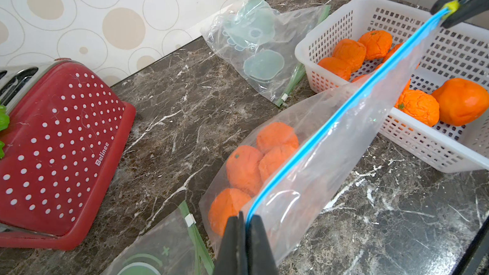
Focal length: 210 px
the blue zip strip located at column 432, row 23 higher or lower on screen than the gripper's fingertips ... higher
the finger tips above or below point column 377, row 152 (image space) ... below
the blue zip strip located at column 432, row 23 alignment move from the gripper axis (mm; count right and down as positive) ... +138, -70
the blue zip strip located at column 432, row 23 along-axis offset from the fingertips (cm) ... 10.0
